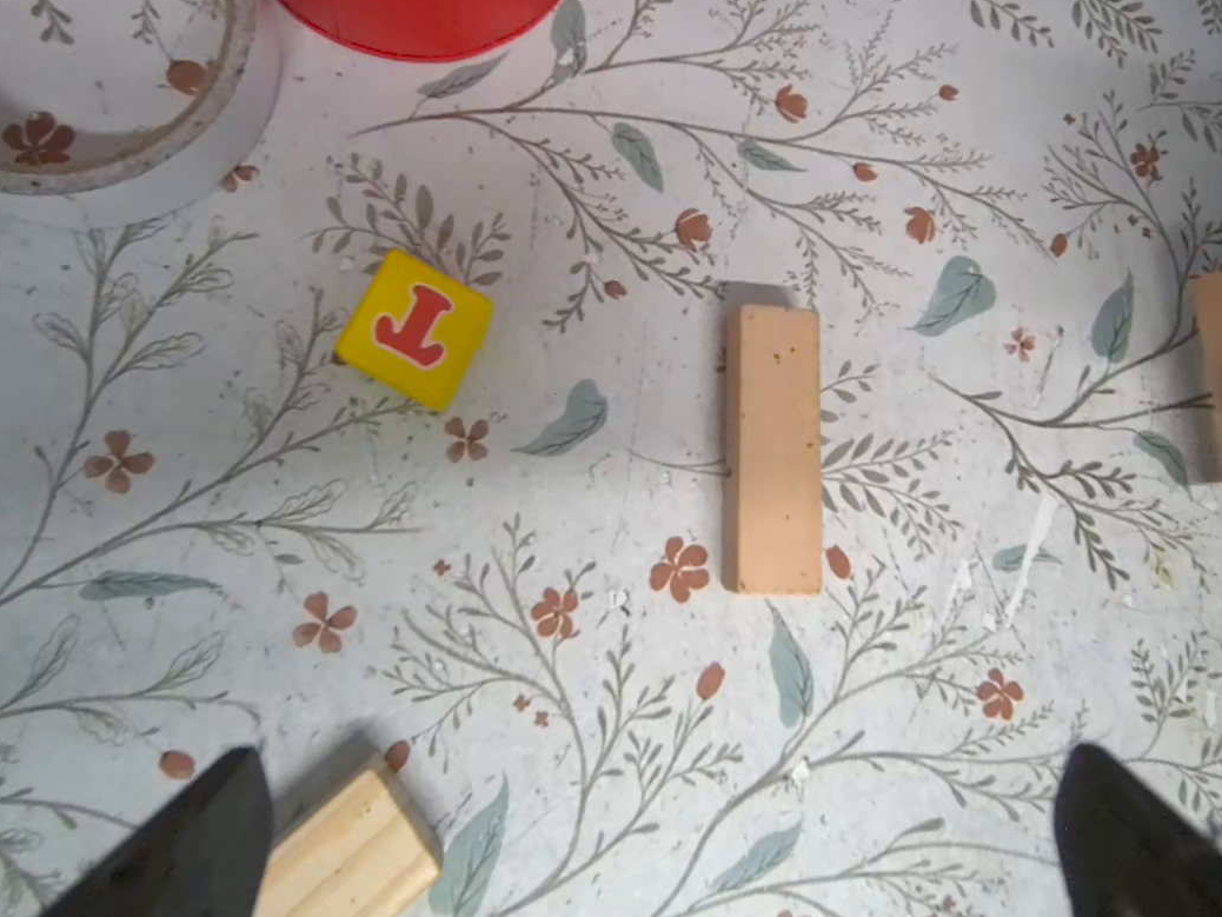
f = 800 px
the loose plank depth (from camera): 8.7 inches
the loose plank - width: 1.1 inches
